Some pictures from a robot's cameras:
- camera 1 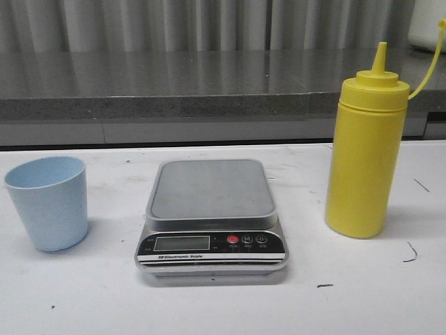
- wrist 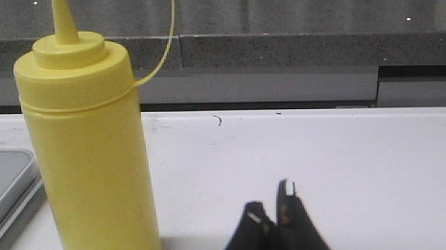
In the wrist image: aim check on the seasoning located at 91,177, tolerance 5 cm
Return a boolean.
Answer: false
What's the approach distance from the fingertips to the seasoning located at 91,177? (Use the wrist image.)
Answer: 14.0 cm
